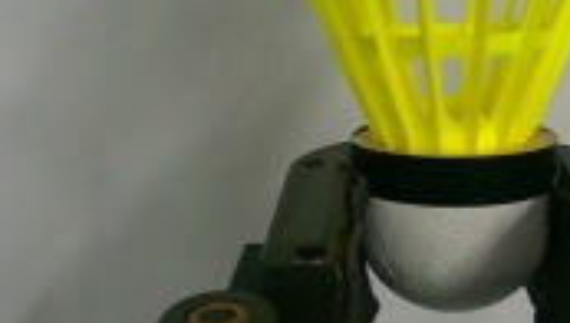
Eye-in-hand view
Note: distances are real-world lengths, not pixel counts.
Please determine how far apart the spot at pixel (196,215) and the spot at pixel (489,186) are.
around 95 mm
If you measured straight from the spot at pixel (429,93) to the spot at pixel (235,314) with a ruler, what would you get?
around 33 mm
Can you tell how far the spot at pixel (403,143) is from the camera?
around 88 mm
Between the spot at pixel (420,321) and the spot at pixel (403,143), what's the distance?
around 89 mm
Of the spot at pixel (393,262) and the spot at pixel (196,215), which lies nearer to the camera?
the spot at pixel (393,262)
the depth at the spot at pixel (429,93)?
around 81 mm
